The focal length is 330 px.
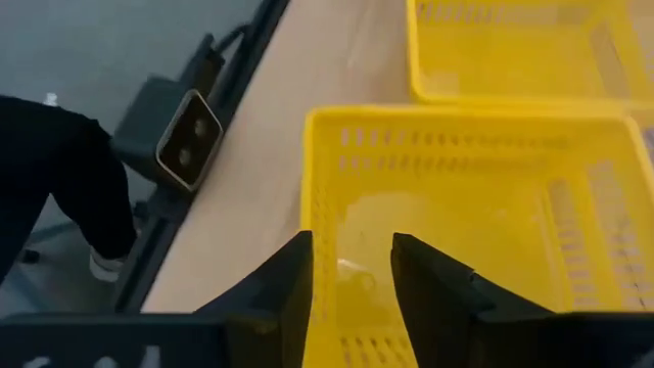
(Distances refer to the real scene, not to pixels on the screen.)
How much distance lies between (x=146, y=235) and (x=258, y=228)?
6.5 cm

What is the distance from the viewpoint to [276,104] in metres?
0.22

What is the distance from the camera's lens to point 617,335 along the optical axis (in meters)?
0.04

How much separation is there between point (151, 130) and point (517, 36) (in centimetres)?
25.0

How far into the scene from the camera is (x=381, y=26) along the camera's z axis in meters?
0.24

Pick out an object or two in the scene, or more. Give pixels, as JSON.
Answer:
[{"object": "wall", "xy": [319, 235]}]

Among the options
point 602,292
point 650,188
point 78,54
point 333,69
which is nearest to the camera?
point 650,188

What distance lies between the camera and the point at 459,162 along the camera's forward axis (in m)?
0.18

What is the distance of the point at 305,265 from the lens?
0.08 metres

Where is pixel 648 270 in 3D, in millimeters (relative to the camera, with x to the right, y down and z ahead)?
(134, 35, 135)

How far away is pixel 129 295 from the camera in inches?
7.10

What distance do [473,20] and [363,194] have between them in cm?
16.1

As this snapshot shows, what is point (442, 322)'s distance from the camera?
7.1cm

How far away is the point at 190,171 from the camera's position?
179 millimetres

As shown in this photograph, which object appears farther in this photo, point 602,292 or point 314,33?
point 314,33

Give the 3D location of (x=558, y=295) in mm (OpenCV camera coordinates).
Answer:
(122, 57, 171)

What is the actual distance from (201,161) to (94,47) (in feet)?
4.64

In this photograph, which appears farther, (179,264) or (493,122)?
(179,264)
